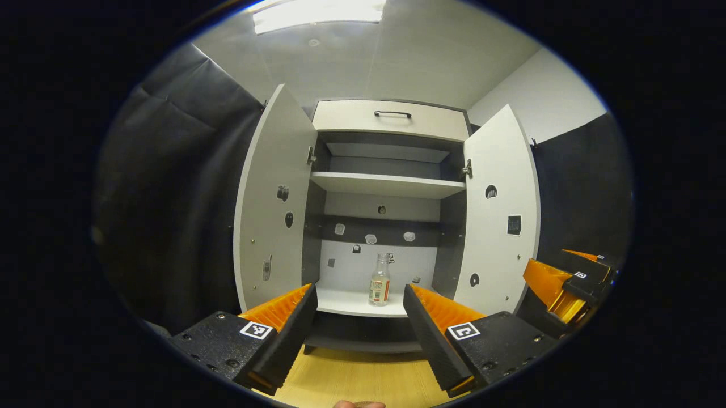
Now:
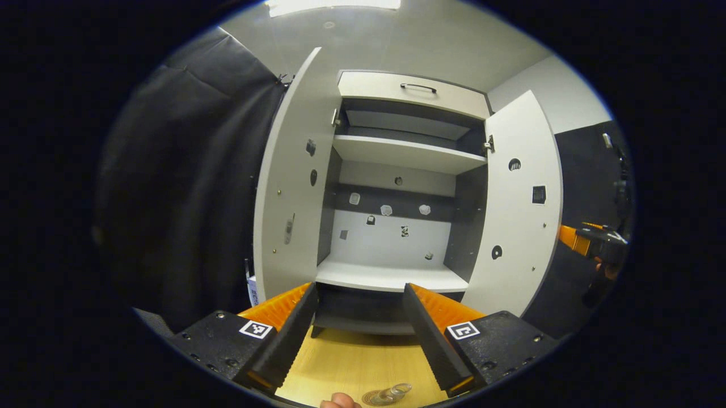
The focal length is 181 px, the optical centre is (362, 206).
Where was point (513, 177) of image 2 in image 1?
[489, 205]
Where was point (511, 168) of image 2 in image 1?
[488, 195]
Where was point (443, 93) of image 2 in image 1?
[418, 118]
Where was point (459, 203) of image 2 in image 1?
[443, 228]
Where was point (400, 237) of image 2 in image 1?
[386, 263]
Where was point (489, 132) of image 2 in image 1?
[467, 155]
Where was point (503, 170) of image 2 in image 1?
[481, 198]
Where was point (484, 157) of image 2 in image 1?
[463, 183]
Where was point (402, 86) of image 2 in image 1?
[376, 114]
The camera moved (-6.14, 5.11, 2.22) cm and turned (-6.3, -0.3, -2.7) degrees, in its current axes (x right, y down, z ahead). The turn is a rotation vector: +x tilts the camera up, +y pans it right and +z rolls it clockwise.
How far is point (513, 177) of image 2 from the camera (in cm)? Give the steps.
Same point in image 1: (489, 205)
Lens distortion: too large to triangulate
Depth ≈ 30.8 cm
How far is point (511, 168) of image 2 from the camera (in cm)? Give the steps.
Same point in image 1: (488, 195)
Lens distortion: too large to triangulate
Depth ≈ 31.2 cm
